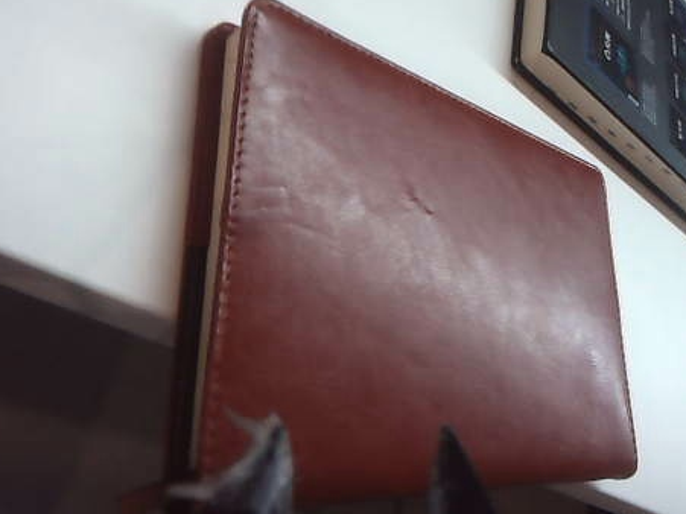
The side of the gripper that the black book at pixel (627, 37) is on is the right.
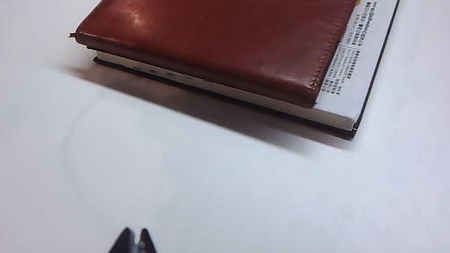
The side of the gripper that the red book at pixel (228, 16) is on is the right.
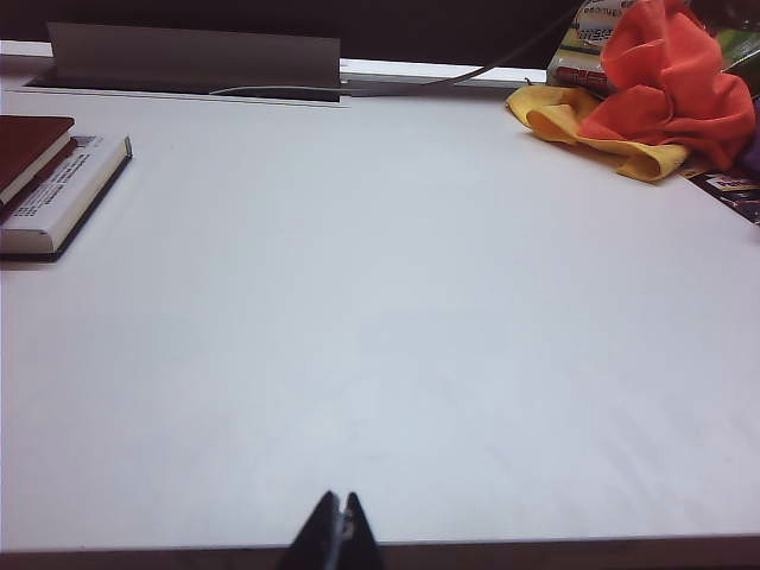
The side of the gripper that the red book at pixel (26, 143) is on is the left.
